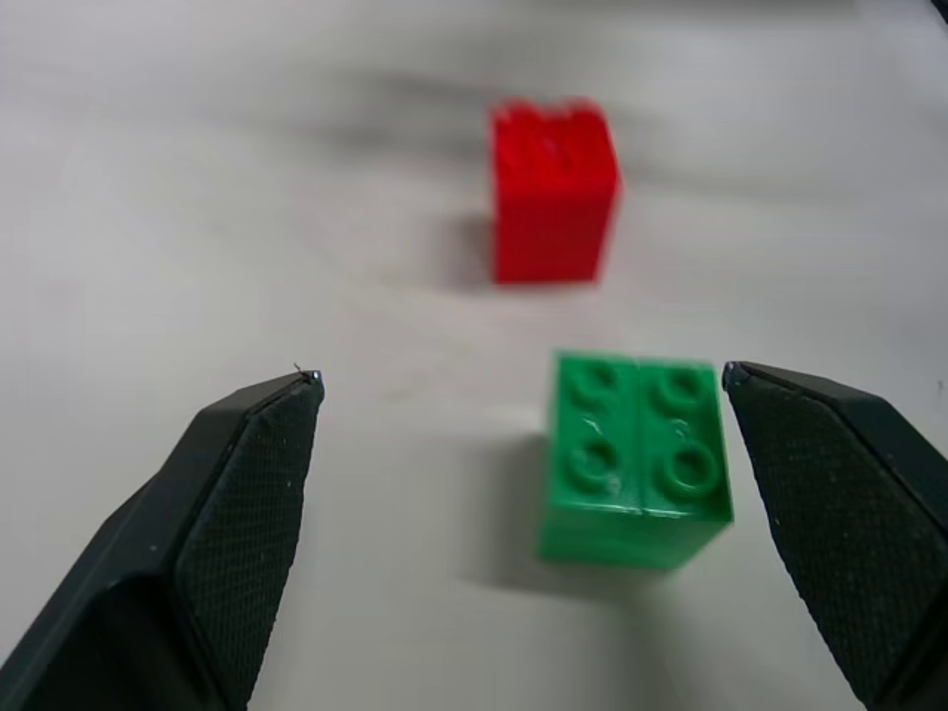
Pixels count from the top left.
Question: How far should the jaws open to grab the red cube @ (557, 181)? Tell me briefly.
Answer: A gripper closing on the red cube @ (557, 181) needs an opening of about 1.2 inches.

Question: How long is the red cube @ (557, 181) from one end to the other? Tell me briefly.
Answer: The actual length of the red cube @ (557, 181) is close to 1.8 inches.

